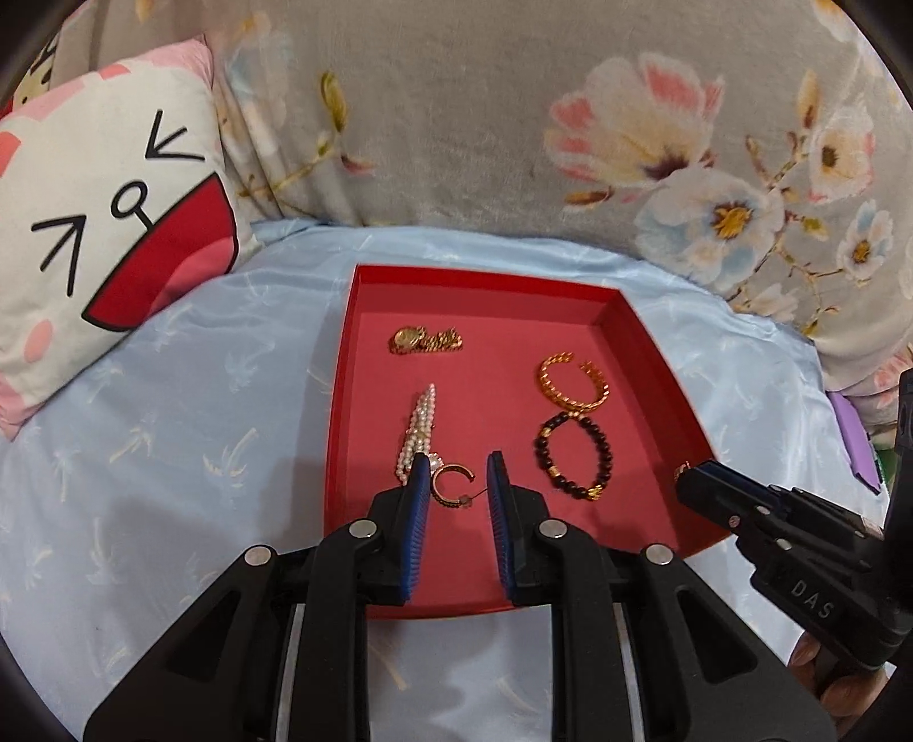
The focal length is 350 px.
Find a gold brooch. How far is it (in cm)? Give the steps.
Location: (413, 338)
Edges: (390, 340), (462, 340)
Size in pixels = 462 − 390 = 72 px
True size ≈ 5.8 cm
Distance from the camera = focal length × true size / size in pixels = 350 × 5.8 / 72 = 28.2 cm
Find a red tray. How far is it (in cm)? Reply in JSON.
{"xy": [512, 323], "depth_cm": 31.6}
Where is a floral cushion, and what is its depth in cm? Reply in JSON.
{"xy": [499, 112], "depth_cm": 27.3}
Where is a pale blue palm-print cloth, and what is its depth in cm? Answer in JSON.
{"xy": [182, 454], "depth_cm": 17.4}
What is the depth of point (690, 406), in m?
0.217
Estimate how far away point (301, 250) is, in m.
0.321
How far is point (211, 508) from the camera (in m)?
0.158
